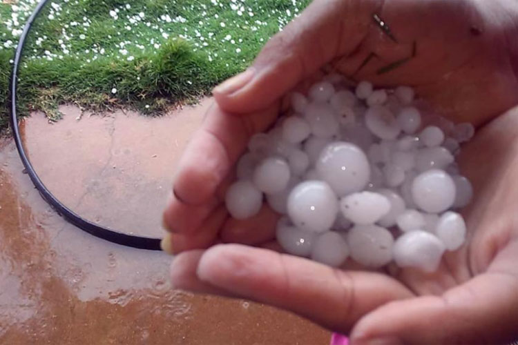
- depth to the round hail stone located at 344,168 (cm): 30
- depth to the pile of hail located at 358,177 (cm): 30
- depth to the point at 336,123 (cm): 32
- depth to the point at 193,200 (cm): 28
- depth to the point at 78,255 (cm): 44
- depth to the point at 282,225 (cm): 31
